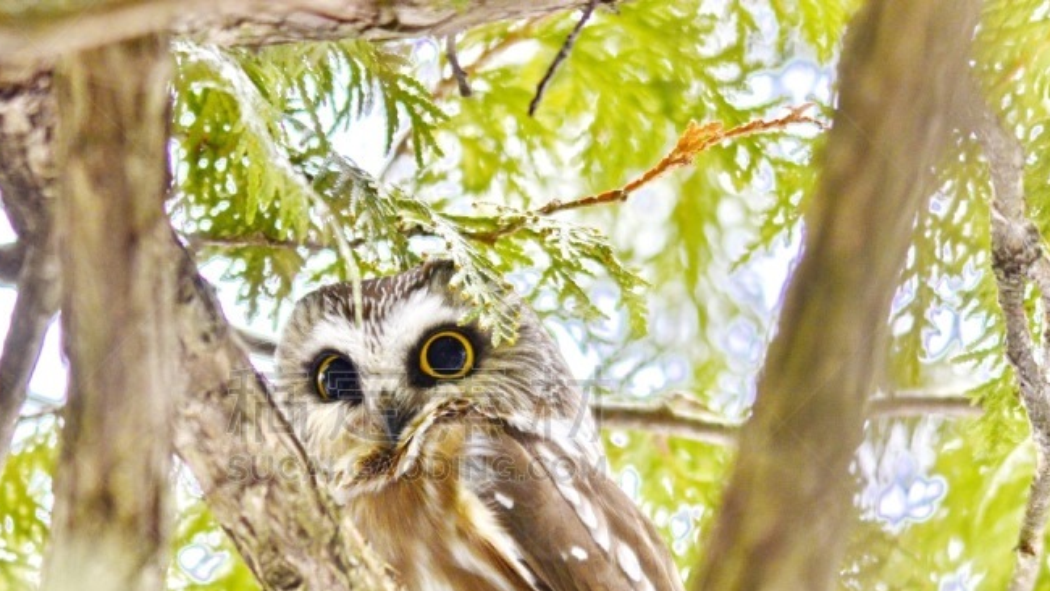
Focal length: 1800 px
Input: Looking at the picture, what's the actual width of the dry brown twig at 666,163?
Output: 0.4 cm
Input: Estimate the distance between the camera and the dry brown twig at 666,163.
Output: 46.8 cm
